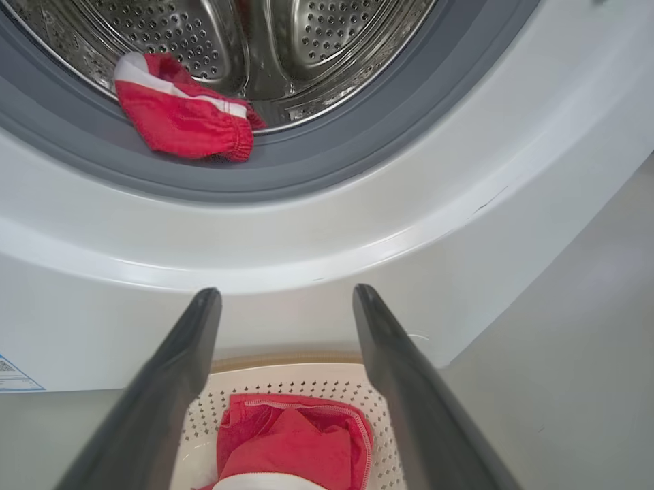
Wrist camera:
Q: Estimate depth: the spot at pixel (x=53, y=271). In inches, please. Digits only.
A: 8.6
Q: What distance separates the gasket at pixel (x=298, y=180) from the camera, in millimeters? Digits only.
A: 223
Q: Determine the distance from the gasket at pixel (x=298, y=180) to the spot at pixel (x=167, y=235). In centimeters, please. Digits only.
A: 10.4
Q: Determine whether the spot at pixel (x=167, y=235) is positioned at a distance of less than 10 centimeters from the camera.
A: no
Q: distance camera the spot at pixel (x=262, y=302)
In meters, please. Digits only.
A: 0.285
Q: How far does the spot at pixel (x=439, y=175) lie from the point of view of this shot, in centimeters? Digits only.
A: 23.2
